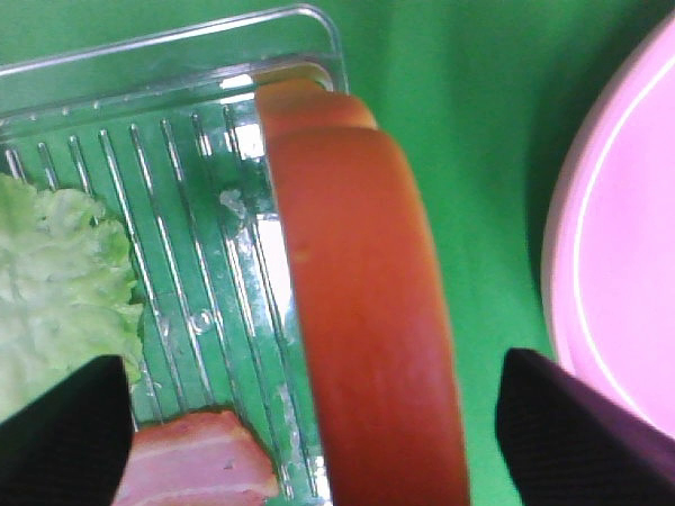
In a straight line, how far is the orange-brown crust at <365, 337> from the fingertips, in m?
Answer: 0.060 m.
